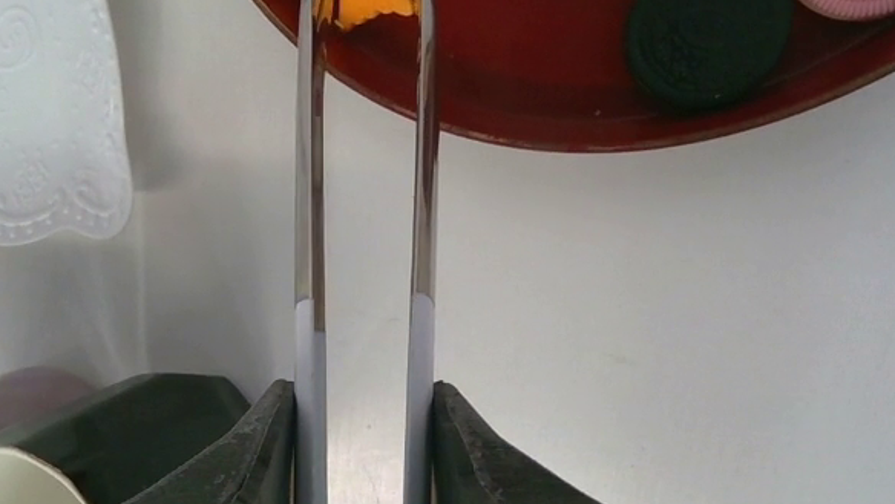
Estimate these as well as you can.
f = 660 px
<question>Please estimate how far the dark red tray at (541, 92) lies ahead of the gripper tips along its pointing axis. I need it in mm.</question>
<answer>122 millimetres</answer>
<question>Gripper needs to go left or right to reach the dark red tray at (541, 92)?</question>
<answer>right</answer>
